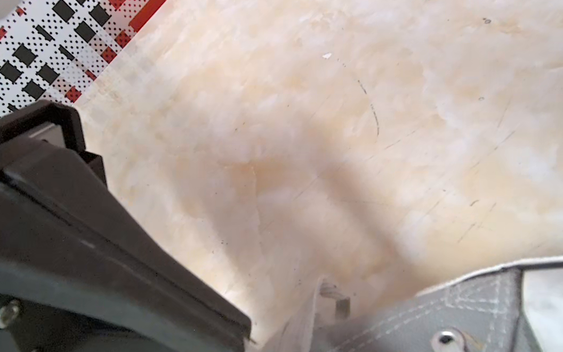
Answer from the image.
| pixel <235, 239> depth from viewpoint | 0.227 m |
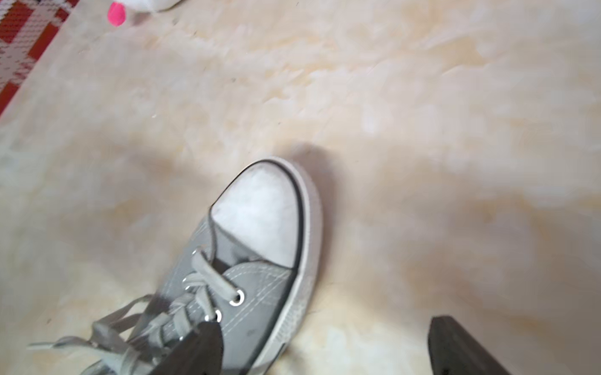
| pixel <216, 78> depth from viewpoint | 0.296 m |
